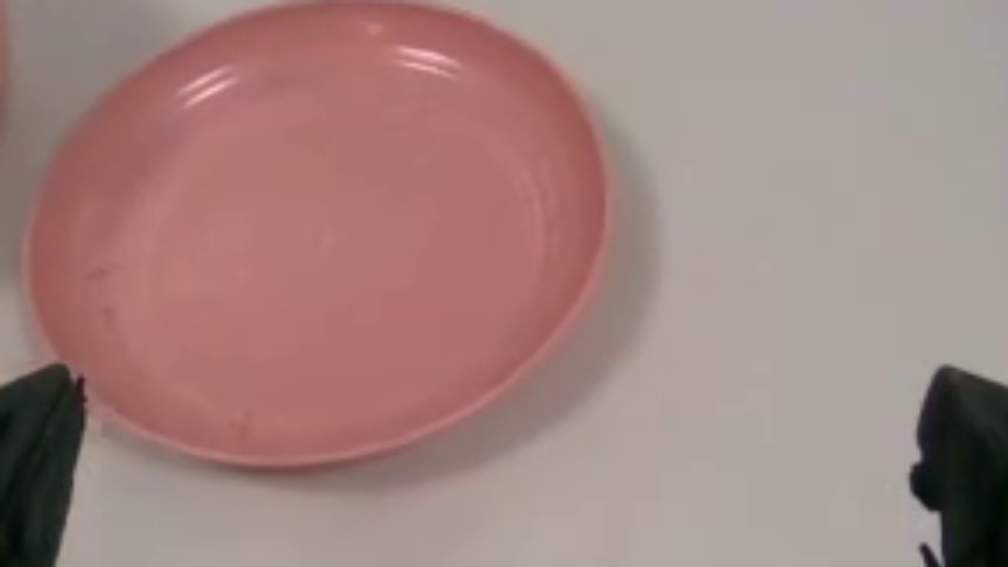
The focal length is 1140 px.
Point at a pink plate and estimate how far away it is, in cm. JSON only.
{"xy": [316, 239], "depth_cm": 34.1}
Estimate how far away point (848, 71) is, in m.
0.347
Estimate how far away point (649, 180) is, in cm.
33.5
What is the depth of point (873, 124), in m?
0.336
